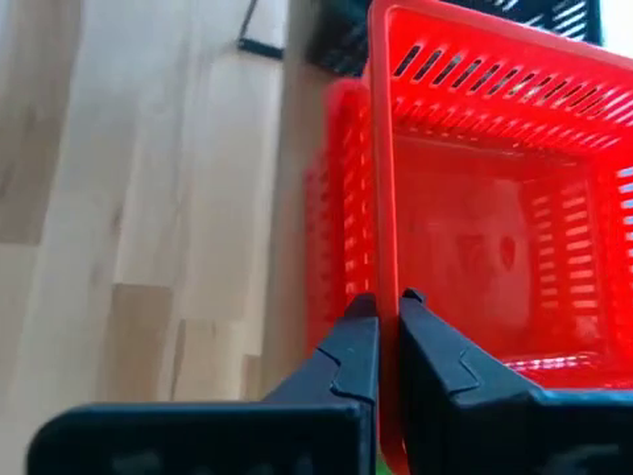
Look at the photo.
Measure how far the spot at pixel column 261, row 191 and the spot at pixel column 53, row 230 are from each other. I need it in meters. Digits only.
0.143
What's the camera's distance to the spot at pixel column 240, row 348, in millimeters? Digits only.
317
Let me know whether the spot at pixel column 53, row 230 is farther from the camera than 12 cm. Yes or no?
yes
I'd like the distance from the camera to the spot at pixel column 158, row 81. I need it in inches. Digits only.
12.8
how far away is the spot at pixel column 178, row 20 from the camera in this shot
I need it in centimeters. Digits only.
33.9
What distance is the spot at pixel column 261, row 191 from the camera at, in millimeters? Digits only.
343
